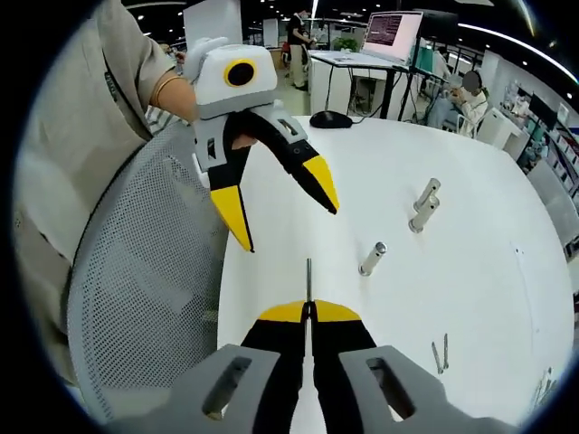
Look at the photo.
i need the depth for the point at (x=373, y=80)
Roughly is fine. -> Around 178 cm.
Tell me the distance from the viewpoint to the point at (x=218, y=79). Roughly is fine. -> Around 11 cm.
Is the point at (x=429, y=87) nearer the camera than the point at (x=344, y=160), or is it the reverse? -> The point at (x=344, y=160).
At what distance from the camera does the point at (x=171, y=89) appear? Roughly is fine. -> Around 22 cm.
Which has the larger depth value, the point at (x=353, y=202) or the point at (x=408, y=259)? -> The point at (x=353, y=202).
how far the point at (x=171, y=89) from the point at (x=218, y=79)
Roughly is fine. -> Around 23 cm.
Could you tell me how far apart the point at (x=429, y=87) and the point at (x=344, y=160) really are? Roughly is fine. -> Around 273 cm.
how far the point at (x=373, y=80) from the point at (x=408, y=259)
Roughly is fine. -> Around 245 cm.
